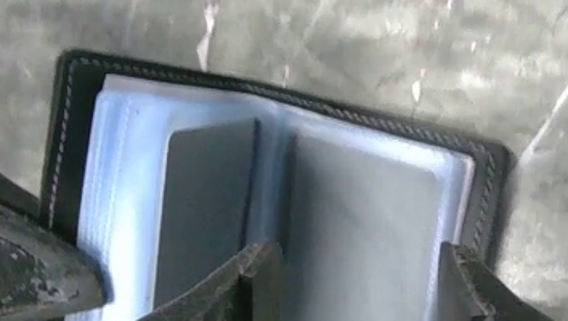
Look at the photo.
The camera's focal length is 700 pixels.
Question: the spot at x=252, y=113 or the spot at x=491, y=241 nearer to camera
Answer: spot at x=491, y=241

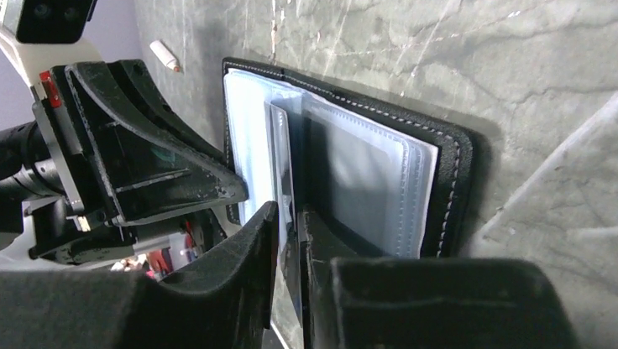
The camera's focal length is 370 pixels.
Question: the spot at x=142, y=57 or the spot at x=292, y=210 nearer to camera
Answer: spot at x=292, y=210

